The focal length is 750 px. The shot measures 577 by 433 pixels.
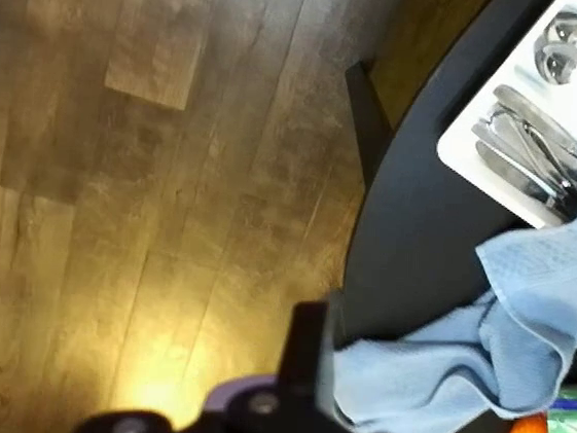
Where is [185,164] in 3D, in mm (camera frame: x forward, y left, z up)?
(1521, 194, 100)

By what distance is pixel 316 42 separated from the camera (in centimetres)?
140.9

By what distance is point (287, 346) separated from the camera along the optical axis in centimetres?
13.5

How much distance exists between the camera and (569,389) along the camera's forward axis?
841mm

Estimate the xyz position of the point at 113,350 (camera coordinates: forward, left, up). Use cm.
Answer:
(171.9, 37.8, -29.6)

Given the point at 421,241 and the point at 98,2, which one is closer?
the point at 421,241

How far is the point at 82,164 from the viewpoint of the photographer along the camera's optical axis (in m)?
1.525

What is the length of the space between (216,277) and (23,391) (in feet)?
1.747

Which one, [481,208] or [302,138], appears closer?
[481,208]

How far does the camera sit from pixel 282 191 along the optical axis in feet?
5.055

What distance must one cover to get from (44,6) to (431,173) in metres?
0.944

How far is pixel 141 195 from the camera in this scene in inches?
61.12

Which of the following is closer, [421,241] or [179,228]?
[421,241]

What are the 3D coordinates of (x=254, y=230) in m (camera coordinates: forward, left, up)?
(1.583, 0.066, -0.031)

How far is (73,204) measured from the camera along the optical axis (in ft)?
5.131

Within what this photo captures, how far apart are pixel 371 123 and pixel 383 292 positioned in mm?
350

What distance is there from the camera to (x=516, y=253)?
2.264ft

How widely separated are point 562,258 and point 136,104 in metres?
0.984

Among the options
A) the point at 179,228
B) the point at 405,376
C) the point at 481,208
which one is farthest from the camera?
the point at 179,228

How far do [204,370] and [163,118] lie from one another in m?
0.595

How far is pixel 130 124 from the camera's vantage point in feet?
4.880

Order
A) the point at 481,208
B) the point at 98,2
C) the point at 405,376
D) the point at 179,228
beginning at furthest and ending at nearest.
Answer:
the point at 179,228
the point at 98,2
the point at 405,376
the point at 481,208

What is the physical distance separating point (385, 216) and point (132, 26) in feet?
2.777
